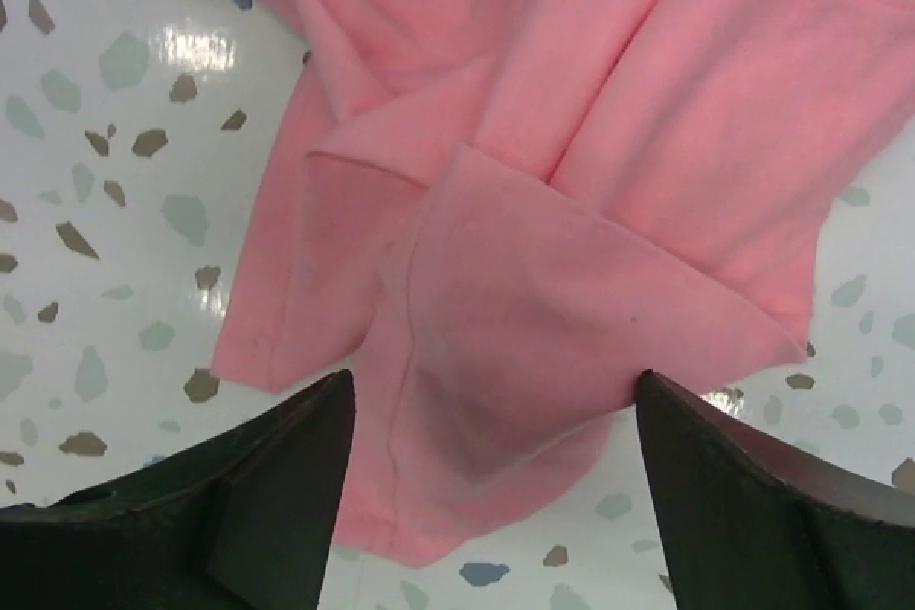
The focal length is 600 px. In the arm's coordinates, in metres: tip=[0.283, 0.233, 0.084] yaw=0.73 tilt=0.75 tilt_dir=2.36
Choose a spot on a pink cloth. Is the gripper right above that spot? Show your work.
Pink cloth: at (581, 151)
Where the gripper would land: (498, 376)
Offset right in the image ≈ 0.021 m
Offset up in the image ≈ 0.058 m
Image right, in the arm's axes = (cos(yaw), sin(yaw)) = (cos(0.73), sin(0.73)) = (0.745, 0.667)
Image up, in the arm's axes = (-sin(yaw), cos(yaw)) = (-0.667, 0.745)
Move = offset right * image right + offset up * image up = 0.021 * (0.745, 0.667) + 0.058 * (-0.667, 0.745) = (-0.023, 0.057) m
Goal = tip + move = (0.283, 0.233) + (-0.023, 0.057) = (0.260, 0.290) m
Length of the move = sqrt((-0.023)^2 + 0.057^2) = 0.061 m
Lined up (within 0.02 m)? 0.061 >= 0.02, so no
